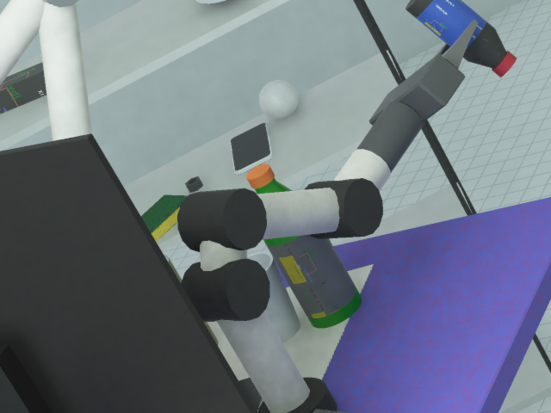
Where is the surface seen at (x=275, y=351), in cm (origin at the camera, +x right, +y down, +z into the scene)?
(0.0, 15.4, 273.5)

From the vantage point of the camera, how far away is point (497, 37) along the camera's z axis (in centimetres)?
300.8

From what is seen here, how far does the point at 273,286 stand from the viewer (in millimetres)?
2951

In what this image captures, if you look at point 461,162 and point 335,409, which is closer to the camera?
point 335,409

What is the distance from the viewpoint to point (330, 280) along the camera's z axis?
2935mm

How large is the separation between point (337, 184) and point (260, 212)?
0.561ft

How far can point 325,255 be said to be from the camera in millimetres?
2929

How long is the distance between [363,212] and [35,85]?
4.650ft

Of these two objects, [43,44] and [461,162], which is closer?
[43,44]

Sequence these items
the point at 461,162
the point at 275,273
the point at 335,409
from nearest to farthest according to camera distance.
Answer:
the point at 335,409, the point at 275,273, the point at 461,162

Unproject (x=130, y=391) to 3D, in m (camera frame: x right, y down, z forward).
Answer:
(-0.146, 0.187, 2.585)

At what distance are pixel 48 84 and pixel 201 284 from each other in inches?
18.89

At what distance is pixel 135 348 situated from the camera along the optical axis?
2538 millimetres

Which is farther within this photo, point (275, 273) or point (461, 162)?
point (461, 162)

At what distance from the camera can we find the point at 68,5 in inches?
119.62

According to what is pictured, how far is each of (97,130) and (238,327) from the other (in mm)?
3219

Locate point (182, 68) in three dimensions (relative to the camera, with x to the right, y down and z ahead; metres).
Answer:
(-0.211, -0.315, 5.861)

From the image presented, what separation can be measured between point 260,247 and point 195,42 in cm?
141.9

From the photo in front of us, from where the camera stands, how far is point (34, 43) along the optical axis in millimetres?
5798

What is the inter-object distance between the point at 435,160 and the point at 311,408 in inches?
105.45

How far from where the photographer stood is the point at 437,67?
2.905m

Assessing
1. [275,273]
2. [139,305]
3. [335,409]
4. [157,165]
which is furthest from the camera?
[157,165]

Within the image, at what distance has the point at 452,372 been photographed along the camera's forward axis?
8.985 feet
